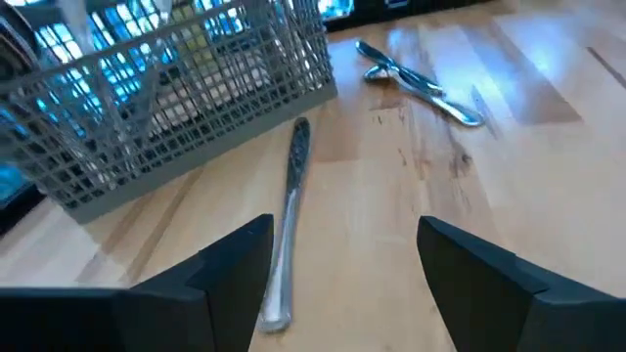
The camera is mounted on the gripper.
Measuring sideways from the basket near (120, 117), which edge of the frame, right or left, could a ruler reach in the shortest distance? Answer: Left.
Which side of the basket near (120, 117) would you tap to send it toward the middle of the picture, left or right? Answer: Left.
